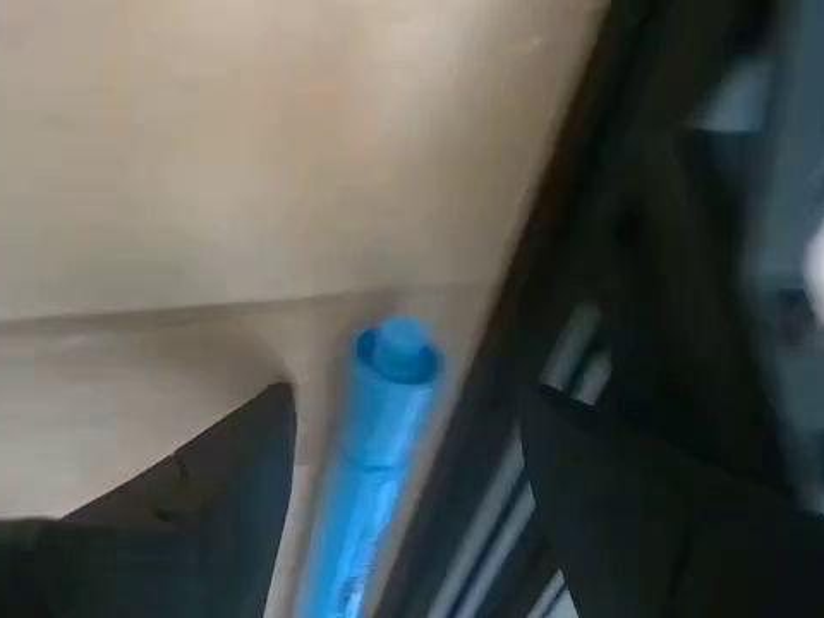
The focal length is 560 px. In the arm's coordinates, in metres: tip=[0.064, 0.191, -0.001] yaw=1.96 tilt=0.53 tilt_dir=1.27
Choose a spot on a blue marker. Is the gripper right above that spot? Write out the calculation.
Blue marker: at (395, 357)
Where the gripper would land: (411, 408)
Offset right in the picture ≈ -0.003 m
Offset up in the picture ≈ 0.013 m
Picture right, in the arm's axes = (cos(yaw), sin(yaw)) = (cos(1.96), sin(1.96)) = (-0.379, 0.925)
Picture up, in the arm's axes = (-sin(yaw), cos(yaw)) = (-0.925, -0.379)
Move = offset right · picture right + offset up · picture up = -0.003 · (-0.379, 0.925) + 0.013 · (-0.925, -0.379) = (-0.011, -0.008) m
New position = tip + move = (0.064, 0.191) + (-0.011, -0.008) = (0.053, 0.183) m
Distance to move = √((-0.011)² + (-0.008)²) = 0.014 m
Lined up (within 0.02 m)? 0.014 < 0.02, so yes
